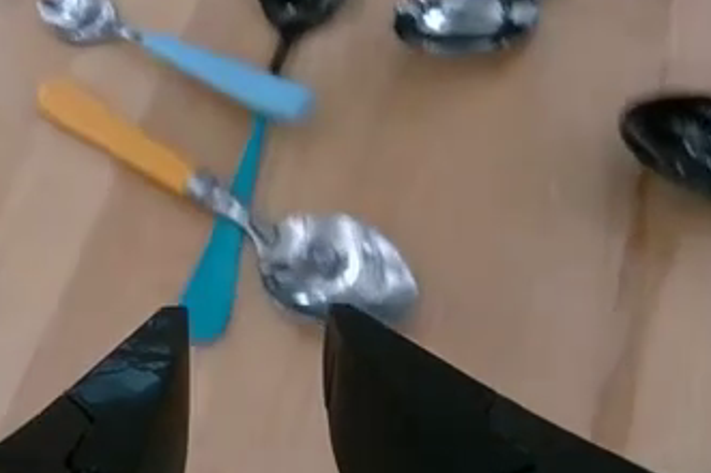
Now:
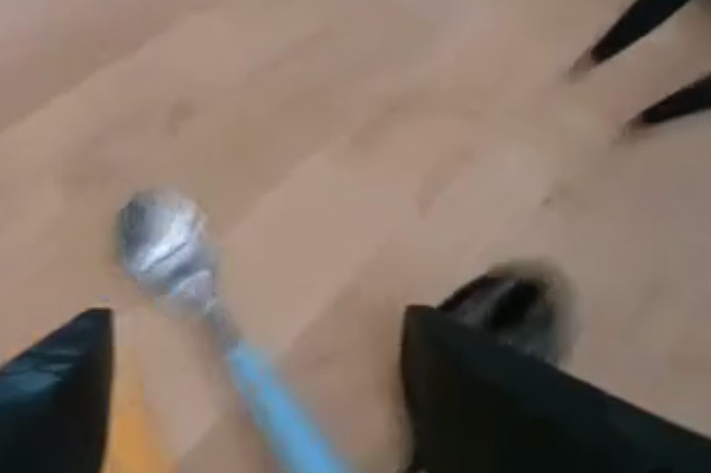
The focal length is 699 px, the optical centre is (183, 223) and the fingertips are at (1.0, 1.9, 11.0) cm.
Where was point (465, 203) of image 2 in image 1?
out of view
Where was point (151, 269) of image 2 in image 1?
[71, 23]
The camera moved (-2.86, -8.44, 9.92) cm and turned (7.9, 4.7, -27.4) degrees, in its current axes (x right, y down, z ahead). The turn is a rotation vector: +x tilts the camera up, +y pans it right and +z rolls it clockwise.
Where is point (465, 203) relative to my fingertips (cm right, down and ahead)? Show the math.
Same point in image 1: out of view, so can't triangulate
Depth by eye ≈ 27.2 cm
Right of the camera = (x − centre x) × depth / focal length = (465 − 183) × 27.2 / 699 = 11.0 cm
Down from the camera = (y − centre y) × depth / focal length = (203 − 223) × 27.2 / 699 = -0.8 cm
From the fingertips = (right, down, depth) − fingertips = (11.0, -0.8, 27.2) − (1.0, 1.9, 11.0) = (10.0, -2.7, 16.2) cm
If I closed now, would that point be between the fingertips? no
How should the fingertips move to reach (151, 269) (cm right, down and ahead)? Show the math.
Same point in image 1: (71, 23)
Lens distortion: small
Without the rotation = (71, 23) rotated by (-7.9, -4.7, 27.4) degrees = (99, 78)
Parallax in y = 78 − 269 = -191 px
Pixels from centre = 78 − 223 = -145 px
Depth = (focal length × move down − pixels from centre × move ahead) / parallax = (699 × (-8.44) − (-145) × 9.92) / (-191) = (-5899.56 − (-1438.4)) / (-191) = -4461.16 / (-191) = 23.4 cm
Right of the camera = (x − centre x) × depth / focal length = (151 − 183) × 23.4 / 699 = -1.1 cm
Down from the camera = (y − centre y) × depth / focal length = (269 − 223) × 23.4 / 699 = 1.5 cm
From the fingertips = (right, down, depth) − fingertips = (-1.1, 1.5, 23.4) − (1.0, 1.9, 11.0) = (-2.1, -0.4, 12.4) cm
If I closed now, would that point be between the fingertips? no
